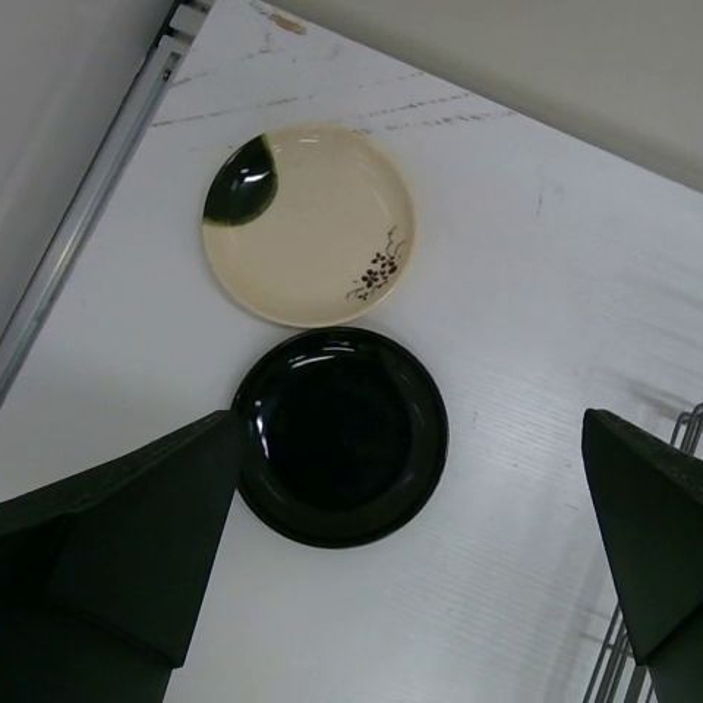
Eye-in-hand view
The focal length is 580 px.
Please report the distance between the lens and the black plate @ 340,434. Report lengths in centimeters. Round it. The camera is 40 centimeters from the black plate @ 340,434.
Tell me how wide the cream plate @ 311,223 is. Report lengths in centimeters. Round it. Maybe 15 centimeters.
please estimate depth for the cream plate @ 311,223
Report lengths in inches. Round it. I'd say 17 inches.
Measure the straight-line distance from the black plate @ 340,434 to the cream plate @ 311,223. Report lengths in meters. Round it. Best guess: 0.16 meters.
